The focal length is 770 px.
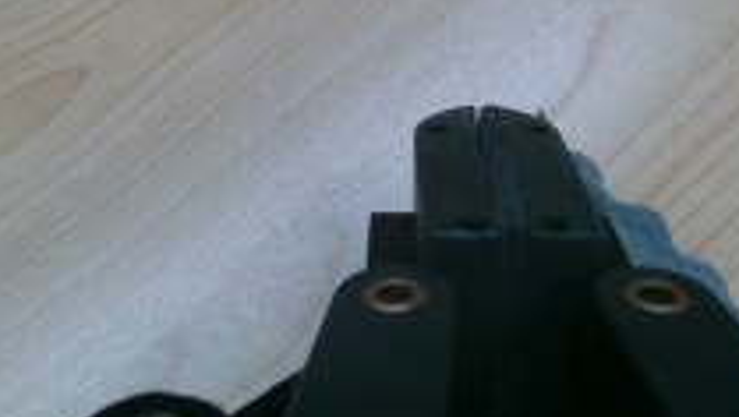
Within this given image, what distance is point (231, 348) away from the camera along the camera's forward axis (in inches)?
5.22

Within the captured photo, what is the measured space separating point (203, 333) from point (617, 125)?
0.082m

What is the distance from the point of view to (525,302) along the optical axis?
85 millimetres

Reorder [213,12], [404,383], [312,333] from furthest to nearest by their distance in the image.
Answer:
[213,12] → [312,333] → [404,383]

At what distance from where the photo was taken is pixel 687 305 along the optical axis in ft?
0.243

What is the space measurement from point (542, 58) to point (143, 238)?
0.081 meters

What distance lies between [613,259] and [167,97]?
95mm

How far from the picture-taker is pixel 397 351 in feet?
0.225

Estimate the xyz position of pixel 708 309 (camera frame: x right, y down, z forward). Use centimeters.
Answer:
(3.2, 1.0, 7.3)

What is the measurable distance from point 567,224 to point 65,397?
0.091m

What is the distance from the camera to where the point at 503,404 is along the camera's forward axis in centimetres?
8.7

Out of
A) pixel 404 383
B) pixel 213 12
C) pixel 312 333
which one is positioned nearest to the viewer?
pixel 404 383

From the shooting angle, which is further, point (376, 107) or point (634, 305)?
point (376, 107)

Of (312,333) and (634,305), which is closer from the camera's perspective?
(634,305)

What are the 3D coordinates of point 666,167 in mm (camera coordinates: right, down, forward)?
(53, -7, 135)

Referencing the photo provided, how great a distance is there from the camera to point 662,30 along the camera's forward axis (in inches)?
5.66

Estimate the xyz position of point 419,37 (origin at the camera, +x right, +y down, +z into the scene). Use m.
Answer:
(0.010, -0.034, 0.148)

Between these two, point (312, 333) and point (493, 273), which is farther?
point (312, 333)

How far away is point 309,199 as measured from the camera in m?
0.139

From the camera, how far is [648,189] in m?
0.134

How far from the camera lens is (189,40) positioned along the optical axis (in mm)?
152

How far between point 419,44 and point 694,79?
53 millimetres

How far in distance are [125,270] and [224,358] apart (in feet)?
0.080
